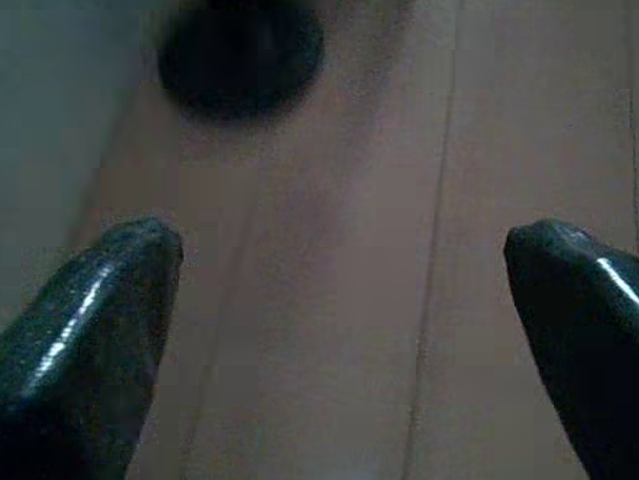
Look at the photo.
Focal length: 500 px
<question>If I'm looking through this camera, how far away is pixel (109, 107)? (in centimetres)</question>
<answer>87.7</answer>
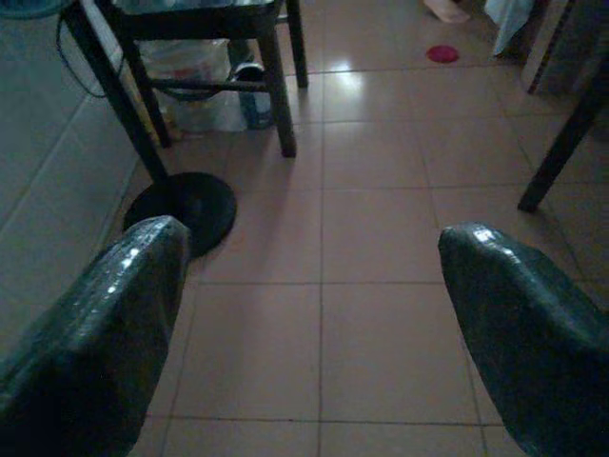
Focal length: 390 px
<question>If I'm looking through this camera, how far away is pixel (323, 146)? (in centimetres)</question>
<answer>115.4</answer>
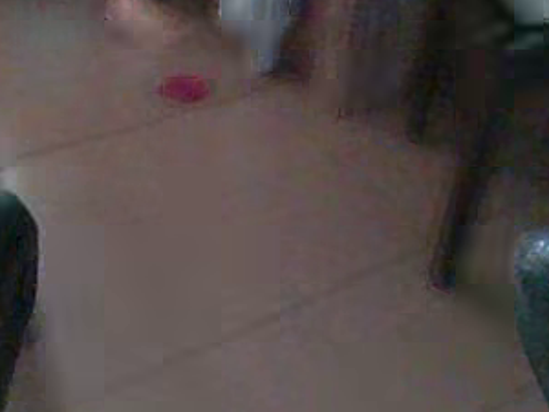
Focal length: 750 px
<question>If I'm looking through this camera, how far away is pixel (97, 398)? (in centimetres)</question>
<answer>97.7</answer>
